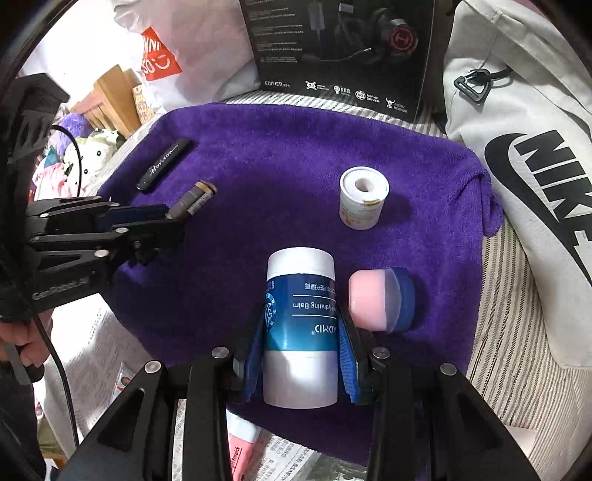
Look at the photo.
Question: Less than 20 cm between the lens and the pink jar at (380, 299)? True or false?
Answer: True.

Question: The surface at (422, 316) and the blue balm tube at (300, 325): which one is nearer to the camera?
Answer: The blue balm tube at (300, 325).

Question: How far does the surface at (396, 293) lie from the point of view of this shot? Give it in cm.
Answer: 10.8 cm.

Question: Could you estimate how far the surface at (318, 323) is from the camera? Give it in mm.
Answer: 96 mm.

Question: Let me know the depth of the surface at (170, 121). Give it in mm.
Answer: 211 mm.

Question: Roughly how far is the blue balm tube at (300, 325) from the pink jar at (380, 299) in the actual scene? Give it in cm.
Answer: 4.4 cm.

